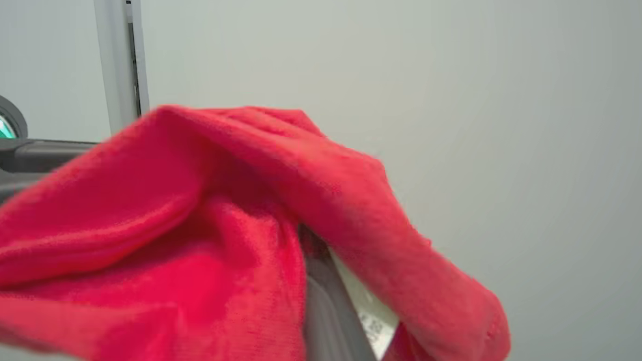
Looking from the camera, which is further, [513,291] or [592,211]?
[513,291]

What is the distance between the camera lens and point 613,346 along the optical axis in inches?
21.31

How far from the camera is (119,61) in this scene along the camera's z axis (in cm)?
57.9

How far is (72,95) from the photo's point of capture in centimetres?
49.8

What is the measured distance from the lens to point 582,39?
45.5cm

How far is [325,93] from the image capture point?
22.20 inches

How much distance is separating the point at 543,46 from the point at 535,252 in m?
0.295

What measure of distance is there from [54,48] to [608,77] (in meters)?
0.773

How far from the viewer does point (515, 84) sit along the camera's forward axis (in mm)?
491

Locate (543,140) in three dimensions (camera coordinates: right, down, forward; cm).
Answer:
(30.6, -5.4, 50.2)

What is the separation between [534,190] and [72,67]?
28.98 inches

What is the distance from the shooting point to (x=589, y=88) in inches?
18.51

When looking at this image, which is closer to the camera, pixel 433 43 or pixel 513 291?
pixel 433 43

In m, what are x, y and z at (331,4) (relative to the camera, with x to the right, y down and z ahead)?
(0.015, -0.266, 0.513)

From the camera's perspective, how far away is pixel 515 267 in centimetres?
55.6

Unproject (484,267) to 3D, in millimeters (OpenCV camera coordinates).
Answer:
(259, 141, 569)

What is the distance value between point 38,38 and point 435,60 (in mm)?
582

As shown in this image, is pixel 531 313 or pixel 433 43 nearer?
pixel 433 43

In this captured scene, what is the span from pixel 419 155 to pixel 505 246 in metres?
0.191

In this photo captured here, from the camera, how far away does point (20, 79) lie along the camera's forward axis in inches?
16.60

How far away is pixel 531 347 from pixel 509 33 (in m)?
0.486
